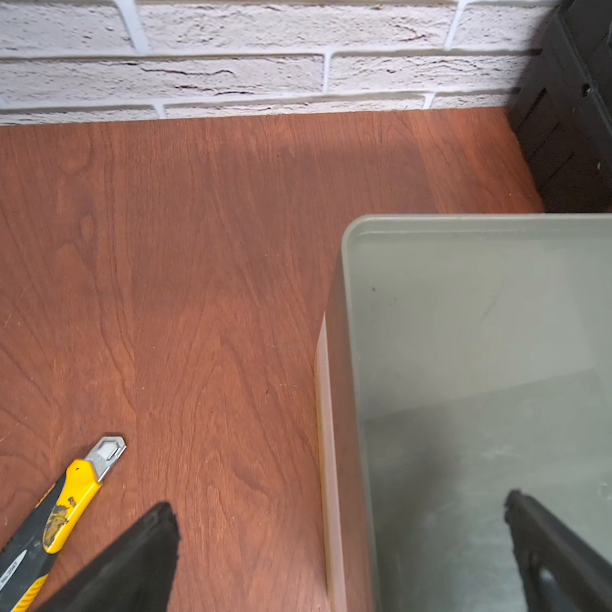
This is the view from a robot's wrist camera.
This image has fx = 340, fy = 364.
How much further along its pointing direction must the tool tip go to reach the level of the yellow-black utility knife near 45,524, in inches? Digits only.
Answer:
3.9
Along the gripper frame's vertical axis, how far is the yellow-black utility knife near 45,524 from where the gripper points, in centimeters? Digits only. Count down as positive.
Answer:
15.4
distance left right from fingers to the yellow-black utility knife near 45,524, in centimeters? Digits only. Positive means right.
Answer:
-22.2
